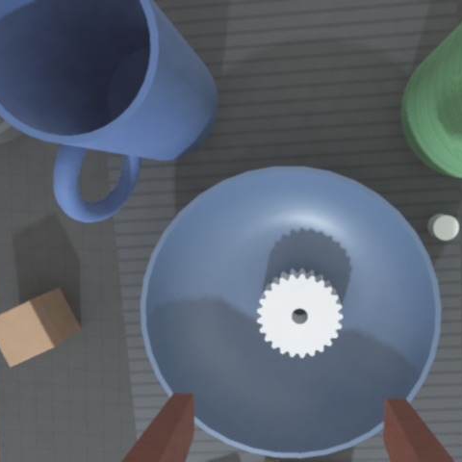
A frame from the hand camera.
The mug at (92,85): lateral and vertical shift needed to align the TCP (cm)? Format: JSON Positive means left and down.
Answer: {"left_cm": 11.4, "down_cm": -14.1}
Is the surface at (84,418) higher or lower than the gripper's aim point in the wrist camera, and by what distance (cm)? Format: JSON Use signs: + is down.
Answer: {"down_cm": 8.0}
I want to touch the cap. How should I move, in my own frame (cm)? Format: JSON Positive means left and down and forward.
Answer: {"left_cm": -9.5, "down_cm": -5.8, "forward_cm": 11.1}
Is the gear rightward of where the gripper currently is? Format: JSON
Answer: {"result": true}
